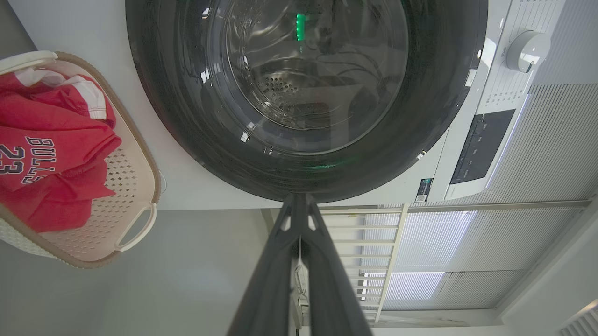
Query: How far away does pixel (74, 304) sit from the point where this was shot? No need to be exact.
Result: approx. 410 mm
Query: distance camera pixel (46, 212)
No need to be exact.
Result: approx. 329 mm
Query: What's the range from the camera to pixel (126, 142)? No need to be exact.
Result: approx. 432 mm
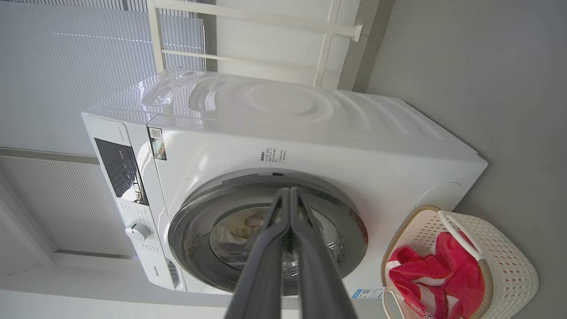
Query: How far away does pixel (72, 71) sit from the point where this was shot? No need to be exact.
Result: approx. 1234 mm
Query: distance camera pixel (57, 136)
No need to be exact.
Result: approx. 1436 mm
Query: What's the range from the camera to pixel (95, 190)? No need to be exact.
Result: approx. 1675 mm
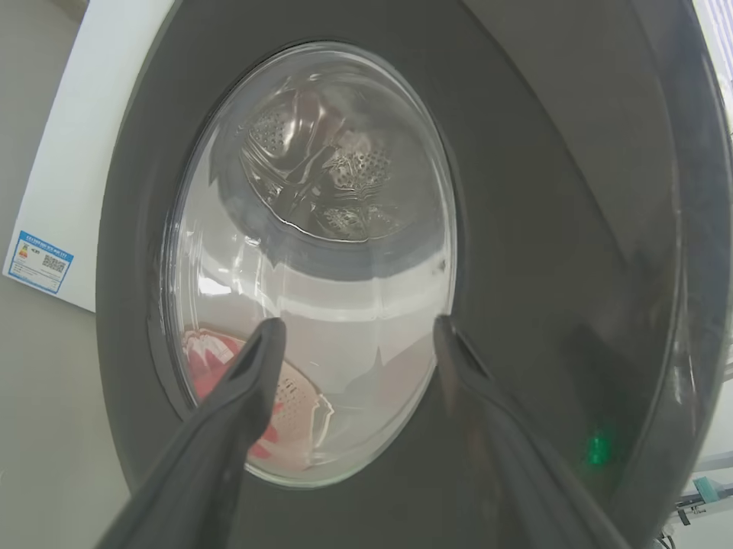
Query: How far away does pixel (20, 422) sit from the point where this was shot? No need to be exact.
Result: approx. 499 mm
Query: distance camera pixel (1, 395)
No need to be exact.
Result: approx. 501 mm
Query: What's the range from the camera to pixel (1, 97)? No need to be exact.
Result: approx. 713 mm
